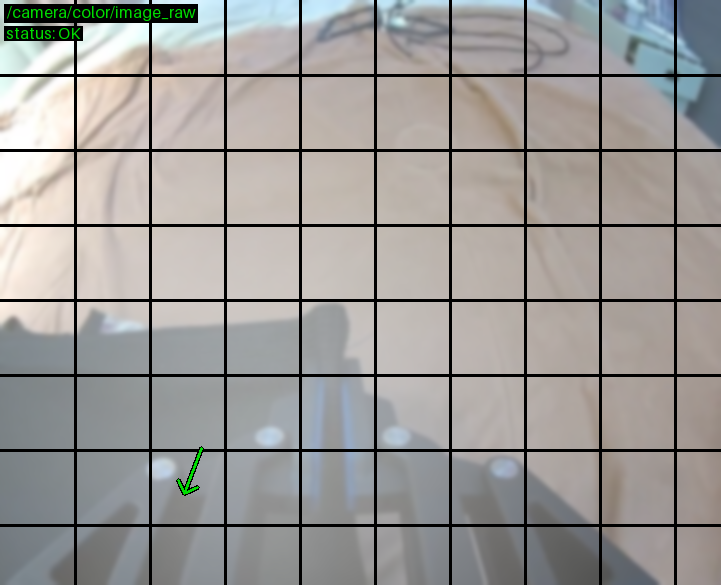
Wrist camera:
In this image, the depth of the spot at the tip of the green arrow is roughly 6.1 centimetres.
